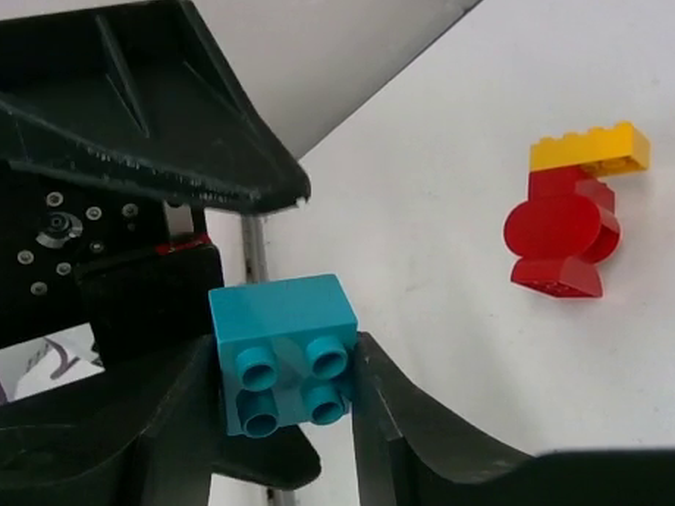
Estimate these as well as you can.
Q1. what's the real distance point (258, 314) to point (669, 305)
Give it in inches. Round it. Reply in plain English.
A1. approx 12 inches

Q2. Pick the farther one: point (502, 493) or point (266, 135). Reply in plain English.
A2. The farther one is point (266, 135).

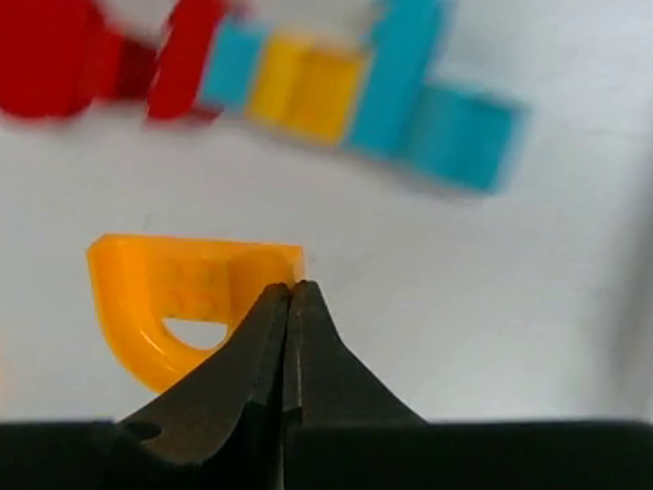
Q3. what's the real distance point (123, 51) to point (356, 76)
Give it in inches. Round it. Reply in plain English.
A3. approx 3 inches

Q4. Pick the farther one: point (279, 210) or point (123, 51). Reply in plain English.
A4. The farther one is point (279, 210).

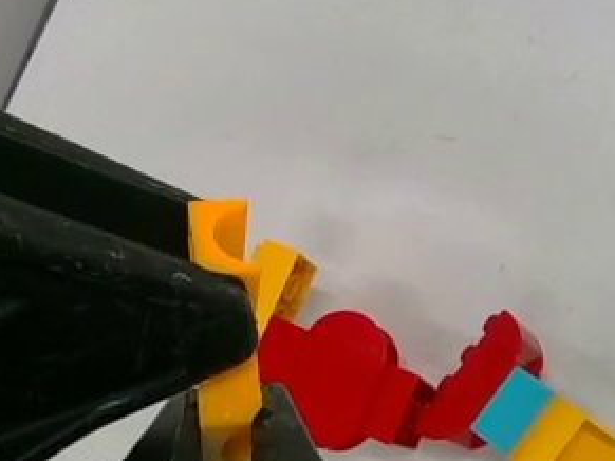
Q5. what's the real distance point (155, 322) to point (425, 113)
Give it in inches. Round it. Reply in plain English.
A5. approx 14 inches

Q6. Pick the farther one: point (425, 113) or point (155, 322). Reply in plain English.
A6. The farther one is point (425, 113).

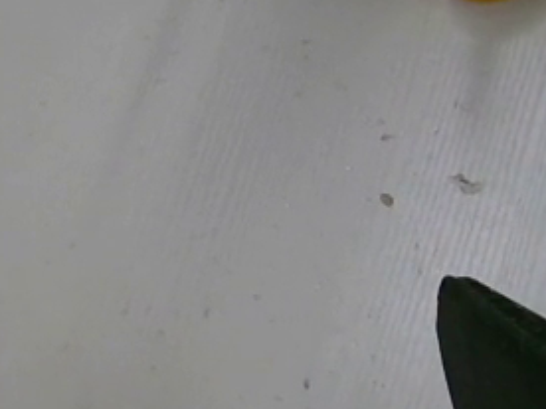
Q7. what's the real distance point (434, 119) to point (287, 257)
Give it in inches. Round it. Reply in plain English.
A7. approx 3 inches

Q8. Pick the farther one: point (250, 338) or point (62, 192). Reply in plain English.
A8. The farther one is point (62, 192).

